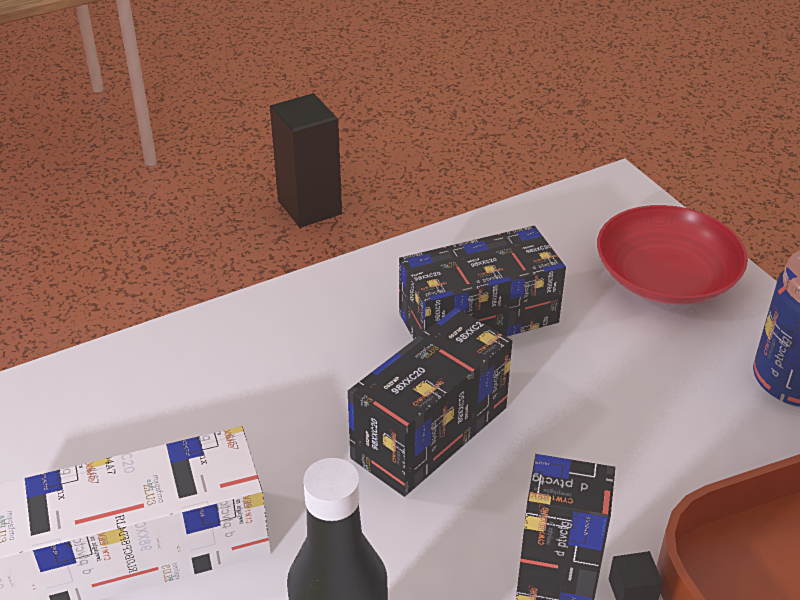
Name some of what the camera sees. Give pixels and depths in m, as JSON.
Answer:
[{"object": "bowl", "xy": [671, 254], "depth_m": 1.121}]

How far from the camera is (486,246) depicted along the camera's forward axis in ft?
3.367

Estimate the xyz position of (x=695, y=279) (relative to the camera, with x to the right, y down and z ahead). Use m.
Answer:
(0.284, -0.020, 1.092)

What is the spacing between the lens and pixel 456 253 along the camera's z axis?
3.342 ft

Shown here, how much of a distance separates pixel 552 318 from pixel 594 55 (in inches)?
84.94

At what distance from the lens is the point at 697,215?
112.3cm

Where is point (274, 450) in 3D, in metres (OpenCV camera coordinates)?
(-0.103, 0.124, 0.935)

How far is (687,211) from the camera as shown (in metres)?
1.126

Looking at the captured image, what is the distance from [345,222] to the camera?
2504mm

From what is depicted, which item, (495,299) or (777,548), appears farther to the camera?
(495,299)

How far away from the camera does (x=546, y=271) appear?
1.001 metres

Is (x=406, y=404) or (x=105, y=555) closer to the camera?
(x=105, y=555)

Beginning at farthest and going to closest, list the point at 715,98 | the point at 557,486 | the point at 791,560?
the point at 715,98, the point at 791,560, the point at 557,486

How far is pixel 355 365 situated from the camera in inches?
39.75

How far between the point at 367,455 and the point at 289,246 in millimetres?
1568

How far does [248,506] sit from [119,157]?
2.019 meters

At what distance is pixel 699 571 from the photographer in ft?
2.765

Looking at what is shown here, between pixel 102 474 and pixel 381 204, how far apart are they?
1.776 meters
